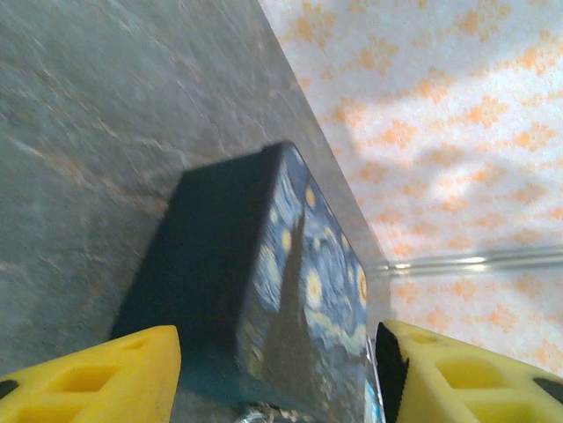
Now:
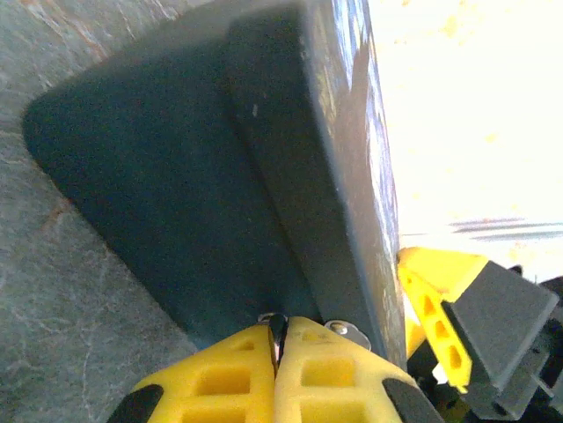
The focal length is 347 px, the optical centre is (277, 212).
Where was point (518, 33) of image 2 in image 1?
[486, 90]
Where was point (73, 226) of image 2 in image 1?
[98, 303]
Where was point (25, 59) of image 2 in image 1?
[73, 211]
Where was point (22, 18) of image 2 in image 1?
[73, 189]
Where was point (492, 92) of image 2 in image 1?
[473, 139]
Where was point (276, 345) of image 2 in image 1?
on the gripper
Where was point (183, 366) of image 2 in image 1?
on the gripper
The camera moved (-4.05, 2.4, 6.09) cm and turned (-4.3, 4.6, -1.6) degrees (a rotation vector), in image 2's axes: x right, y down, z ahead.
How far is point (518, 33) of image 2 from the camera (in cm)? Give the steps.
Same point in image 1: (486, 90)
Lens distortion: small
Without the rotation = (486, 90) rotated by (4.3, -4.6, 1.6) degrees = (459, 72)
Disparity in x = 459 - 518 = -59 px
Pixels from centre = 459 - 277 = 182 px
Depth = (focal length * move right - pixels from centre * move ahead) / disparity = (347 * (-4.05) - 182 * 6.09) / (-59) = (-1405.35 - 1108.38) / (-59) = -2513.73 / (-59) = 42.6 cm
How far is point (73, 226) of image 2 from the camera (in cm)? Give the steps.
Same point in image 1: (98, 303)
Lens distortion: small
Without the rotation = (98, 303) rotated by (4.3, -4.6, 1.6) degrees = (62, 274)
Disparity in y = 274 - 226 = 48 px
Pixels from centre = 274 - 212 = 62 px
Depth = (focal length * move down - pixels from centre * move ahead) / disparity = (347 * 2.4 - 62 * 6.09) / 48 = (832.8 - 377.58) / 48 = 455.22 / 48 = 9.5 cm
